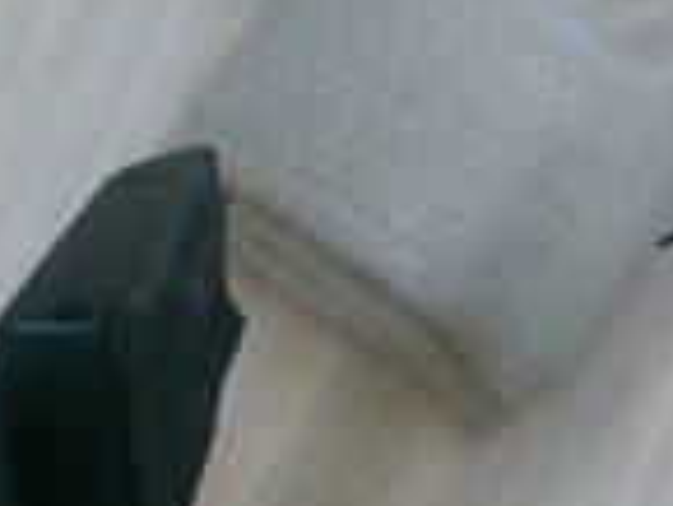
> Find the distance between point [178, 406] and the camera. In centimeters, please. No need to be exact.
It's about 9cm away.
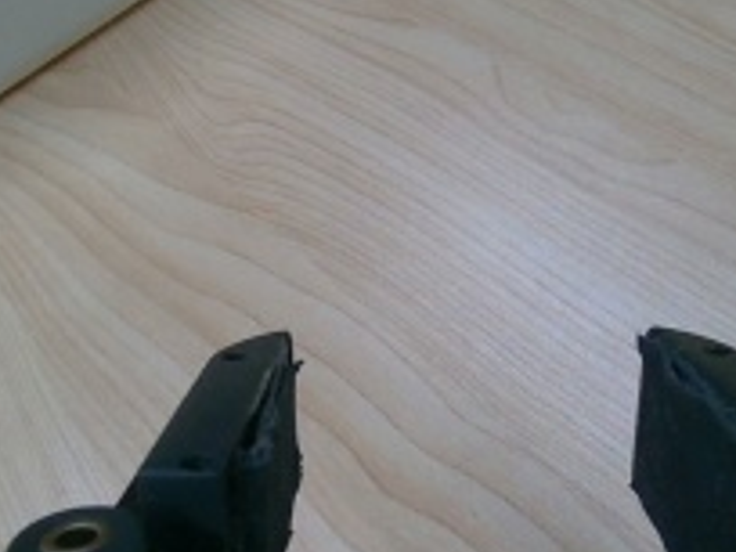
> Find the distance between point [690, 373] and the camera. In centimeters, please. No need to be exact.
It's about 9cm away.
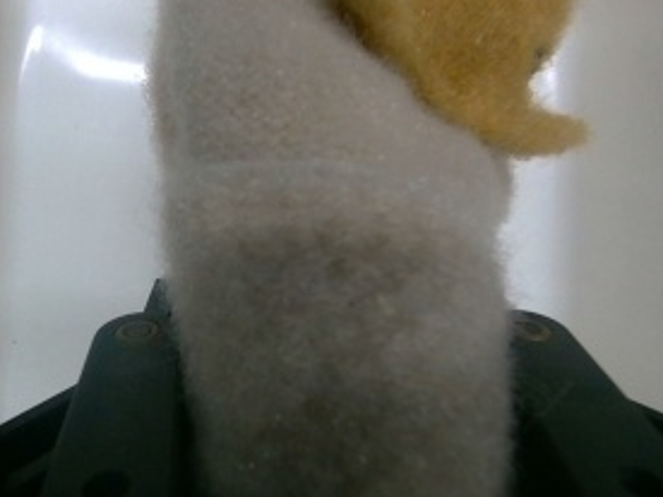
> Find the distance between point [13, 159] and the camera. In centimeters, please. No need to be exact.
It's about 15cm away.
